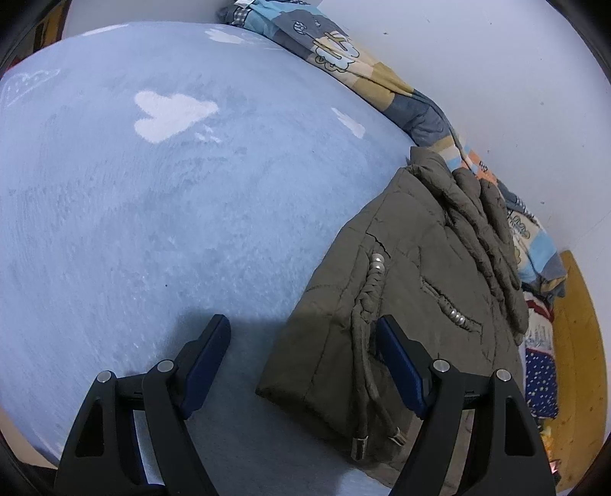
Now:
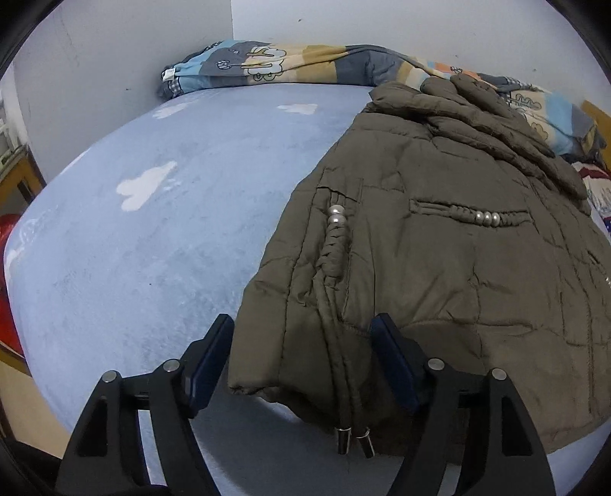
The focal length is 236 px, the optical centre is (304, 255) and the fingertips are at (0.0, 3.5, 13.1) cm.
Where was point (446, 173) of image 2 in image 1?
[447, 266]
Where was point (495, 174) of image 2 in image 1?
[475, 284]
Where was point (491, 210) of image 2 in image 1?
[462, 313]
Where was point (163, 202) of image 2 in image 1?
[191, 155]
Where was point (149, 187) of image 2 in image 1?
[178, 121]
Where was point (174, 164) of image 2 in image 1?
[215, 109]
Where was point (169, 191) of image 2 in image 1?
[202, 143]
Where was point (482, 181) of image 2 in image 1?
[465, 286]
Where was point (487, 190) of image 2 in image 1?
[465, 295]
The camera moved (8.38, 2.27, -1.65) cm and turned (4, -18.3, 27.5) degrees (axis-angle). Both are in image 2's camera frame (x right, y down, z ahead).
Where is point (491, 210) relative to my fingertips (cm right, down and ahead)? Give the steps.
In image 1: (462, 313)
Lens distortion: too large to triangulate
Depth ≈ 14.5 cm
Right of the camera ≈ 15.4 cm
Down from the camera ≈ -3.7 cm
Offset = (right, down, depth) - fingertips = (15.4, -3.7, 14.5) - (0.0, 3.5, 13.1) = (15.4, -7.2, 1.4) cm
Between the fingers? no
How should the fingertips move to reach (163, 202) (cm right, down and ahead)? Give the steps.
In image 1: (191, 155)
Lens distortion: too large to triangulate
Depth ≈ 19.8 cm
Right of the camera ≈ -13.9 cm
Down from the camera ≈ -5.2 cm
Offset = (right, down, depth) - fingertips = (-13.9, -5.2, 19.8) - (0.0, 3.5, 13.1) = (-13.9, -8.7, 6.7) cm
Between the fingers? no
